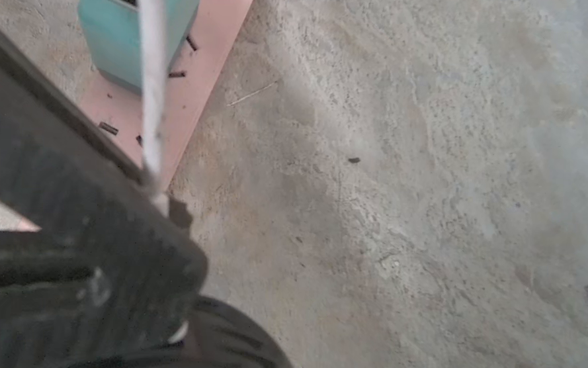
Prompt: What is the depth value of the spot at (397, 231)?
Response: The spot at (397, 231) sits about 21.3 centimeters away.

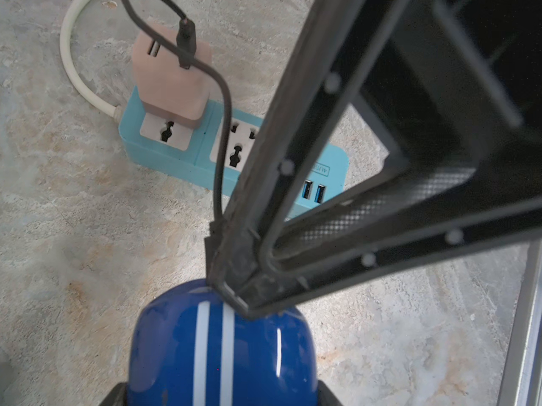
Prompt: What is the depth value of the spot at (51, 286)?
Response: The spot at (51, 286) sits about 16.5 centimeters away.

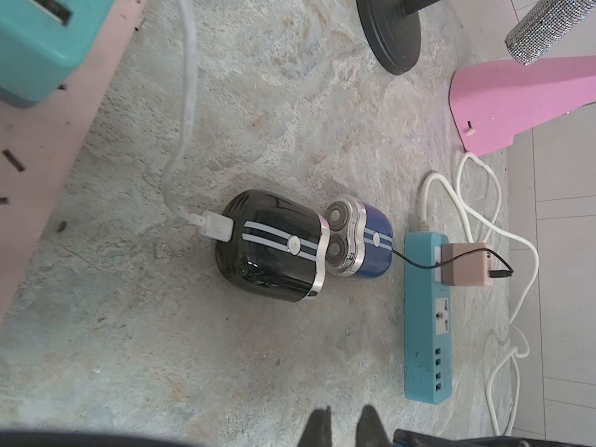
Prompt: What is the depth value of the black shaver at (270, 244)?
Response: The black shaver at (270, 244) sits about 20.2 centimeters away.

